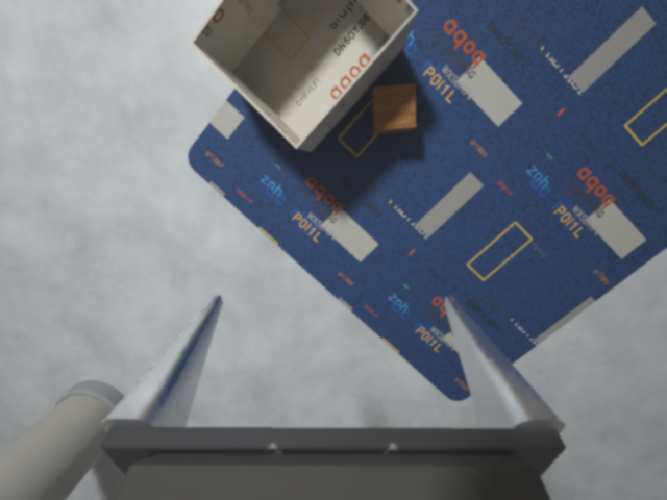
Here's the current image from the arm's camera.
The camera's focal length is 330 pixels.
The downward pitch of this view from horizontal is 74°.
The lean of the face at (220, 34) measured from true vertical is 0°.
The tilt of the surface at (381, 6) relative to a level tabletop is 90°.
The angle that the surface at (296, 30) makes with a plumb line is 90°.
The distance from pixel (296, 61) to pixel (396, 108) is 106 mm.
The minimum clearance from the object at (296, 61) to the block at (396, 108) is 7 mm.
